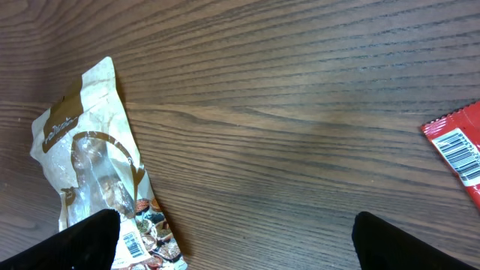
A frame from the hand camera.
Would it be accurate to say the barcode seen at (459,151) is farther from the camera than the tan packet seen at (84,150)?
Answer:
no
If a line-scan sensor read this frame column by column starting from the left edge, which would it capture first, the barcode or the tan packet seen at (84,150)?
Answer:
the tan packet
After swapping the barcode with the tan packet seen at (84,150), is the barcode on the left or right side of the tan packet seen at (84,150), as seen by the camera?
Answer:
left
Would the barcode lead if the tan packet seen at (84,150) and the barcode got reeled in toward the camera together?
Answer:
yes
Suppose the red stick packet seen at (452,132) and a cup placed at the exact middle of the image trade positions. Which way does the red stick packet seen at (452,132) travel, left or right?
Answer:
left
